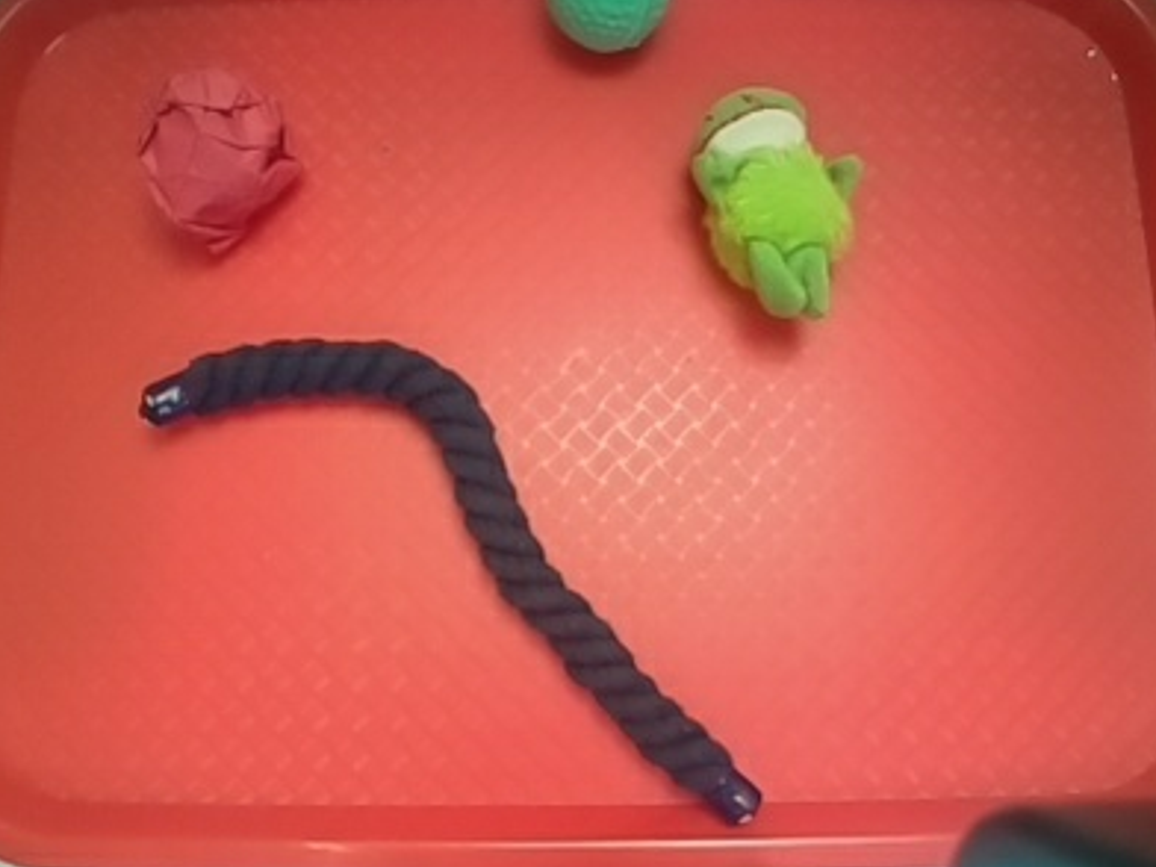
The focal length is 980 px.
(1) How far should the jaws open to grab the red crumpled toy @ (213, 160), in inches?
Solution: about 1.8 in
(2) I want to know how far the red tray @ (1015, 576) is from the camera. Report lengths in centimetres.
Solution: about 30.1 cm
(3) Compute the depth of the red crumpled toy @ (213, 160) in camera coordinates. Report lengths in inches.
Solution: about 10.9 in
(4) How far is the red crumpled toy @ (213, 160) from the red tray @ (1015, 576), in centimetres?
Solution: about 27.2 cm
